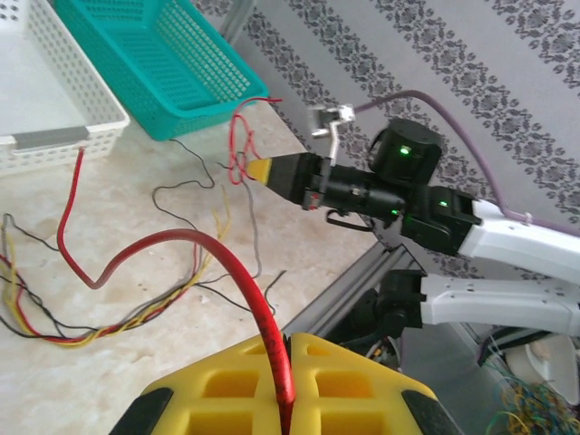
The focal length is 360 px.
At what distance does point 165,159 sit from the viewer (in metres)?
0.597

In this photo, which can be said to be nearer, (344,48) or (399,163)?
(399,163)

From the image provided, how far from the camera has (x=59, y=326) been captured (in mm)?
382

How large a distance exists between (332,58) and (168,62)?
372 millimetres

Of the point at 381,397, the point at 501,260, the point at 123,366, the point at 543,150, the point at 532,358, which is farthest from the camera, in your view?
the point at 532,358

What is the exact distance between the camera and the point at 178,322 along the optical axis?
1.503 feet

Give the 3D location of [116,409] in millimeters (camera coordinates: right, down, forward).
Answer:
(-176, 198, 370)

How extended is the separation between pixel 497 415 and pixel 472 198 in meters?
0.532

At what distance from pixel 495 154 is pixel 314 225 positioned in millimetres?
385

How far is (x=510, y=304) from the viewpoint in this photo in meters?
0.467

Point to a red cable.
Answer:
(182,237)

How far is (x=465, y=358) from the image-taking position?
0.763 metres

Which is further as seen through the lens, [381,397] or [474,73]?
[474,73]

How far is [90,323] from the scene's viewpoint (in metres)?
0.400

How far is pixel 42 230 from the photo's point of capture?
0.426 meters

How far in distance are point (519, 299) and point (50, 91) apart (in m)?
0.734

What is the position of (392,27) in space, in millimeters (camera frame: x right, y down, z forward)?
(227, -402, 737)

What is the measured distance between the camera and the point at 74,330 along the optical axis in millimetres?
389
